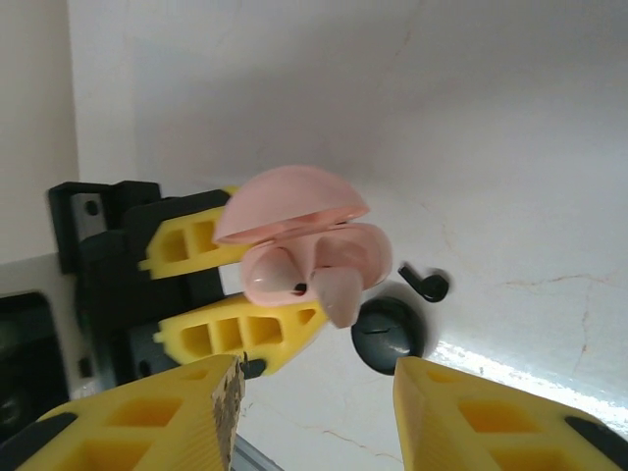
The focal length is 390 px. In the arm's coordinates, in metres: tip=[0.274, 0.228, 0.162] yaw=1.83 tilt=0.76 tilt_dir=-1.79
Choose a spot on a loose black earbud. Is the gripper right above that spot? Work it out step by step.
Loose black earbud: at (427, 285)
Where the gripper would land: (495, 270)
Error right in the picture ≈ -0.035 m
Error up in the picture ≈ -0.012 m
Picture right, in the arm's axes = (cos(yaw), sin(yaw)) = (cos(1.83), sin(1.83)) = (-0.256, 0.967)
Picture up, in the arm's axes = (-sin(yaw), cos(yaw)) = (-0.967, -0.256)
Move = error right × picture right + error up × picture up = -0.035 × (-0.256, 0.967) + (-0.012) × (-0.967, -0.256) = (0.021, -0.031) m
New position = tip + move = (0.274, 0.228) + (0.021, -0.031) = (0.295, 0.197) m
Distance to move = √(0.021² + (-0.031)²) = 0.037 m
Lined up (within 0.02 m)? 0.037 ≥ 0.02, so no
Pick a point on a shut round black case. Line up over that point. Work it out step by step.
Shut round black case: at (390, 332)
Where the gripper would land: (495, 270)
Error right in the picture ≈ -0.053 m
Error up in the picture ≈ -0.043 m
Picture right, in the arm's axes = (cos(yaw), sin(yaw)) = (cos(1.83), sin(1.83)) = (-0.256, 0.967)
Picture up, in the arm's axes = (-sin(yaw), cos(yaw)) = (-0.967, -0.256)
Move = error right × picture right + error up × picture up = -0.053 × (-0.256, 0.967) + (-0.043) × (-0.967, -0.256) = (0.055, -0.040) m
New position = tip + move = (0.274, 0.228) + (0.055, -0.040) = (0.329, 0.188) m
Distance to move = √(0.055² + (-0.040)²) = 0.068 m
Lined up before the move (within 0.02 m)? 0.068 ≥ 0.02, so no
